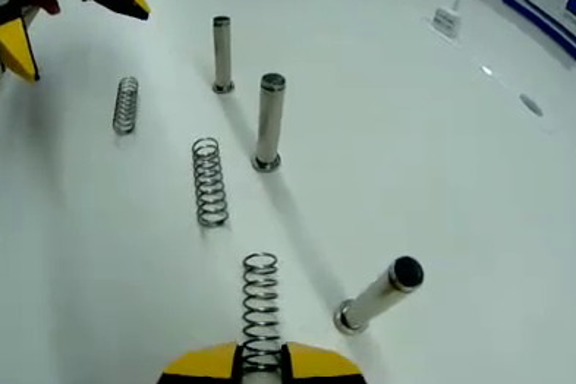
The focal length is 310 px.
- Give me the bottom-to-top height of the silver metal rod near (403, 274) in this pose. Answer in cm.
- 5.7 cm.
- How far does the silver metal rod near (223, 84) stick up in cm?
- 5.7 cm.
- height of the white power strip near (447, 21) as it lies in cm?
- 3.7 cm.
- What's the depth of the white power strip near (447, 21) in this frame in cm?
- 32.2 cm.
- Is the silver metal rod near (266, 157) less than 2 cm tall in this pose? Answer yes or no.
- No.
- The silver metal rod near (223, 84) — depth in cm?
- 21.3 cm.
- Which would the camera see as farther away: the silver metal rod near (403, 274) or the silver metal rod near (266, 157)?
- The silver metal rod near (266, 157).
